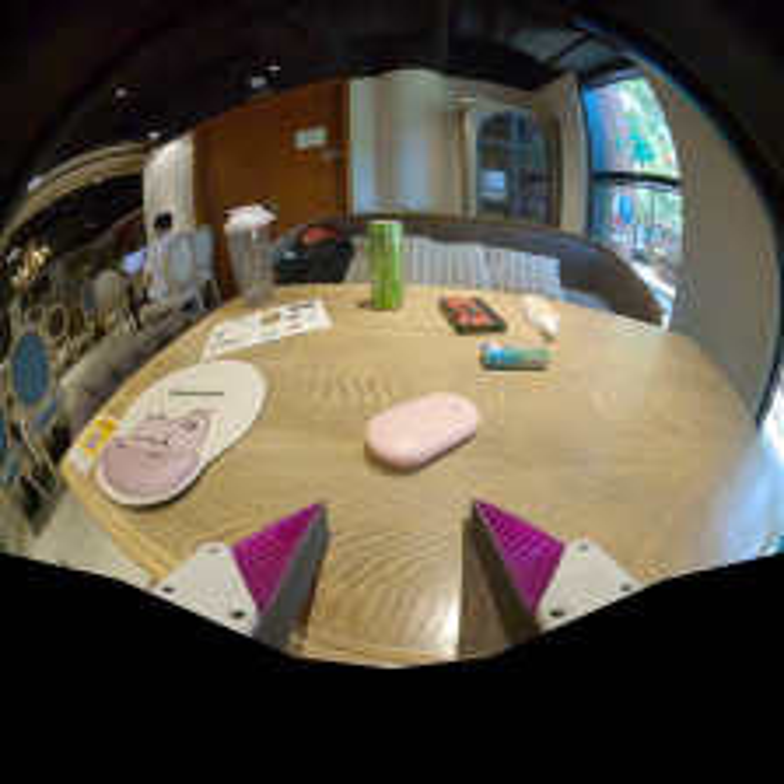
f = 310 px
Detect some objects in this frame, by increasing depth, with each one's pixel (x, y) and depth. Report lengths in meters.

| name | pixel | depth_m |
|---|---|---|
| white plastic object | [586, 579] | 0.069 |
| white plastic object | [208, 582] | 0.072 |
| pink computer mouse | [425, 428] | 0.249 |
| cartoon mouse pad | [194, 414] | 0.295 |
| blue green battery | [495, 355] | 0.347 |
| green can | [386, 260] | 0.459 |
| white plastic object | [540, 309] | 0.464 |
| white plastic object | [246, 232] | 0.482 |
| white paper sheet | [302, 316] | 0.508 |
| striped cushion | [516, 271] | 1.145 |
| striped cushion | [432, 264] | 1.192 |
| black backpack | [323, 253] | 1.349 |
| blue upholstered chair | [180, 257] | 2.039 |
| blue upholstered chair | [201, 239] | 2.442 |

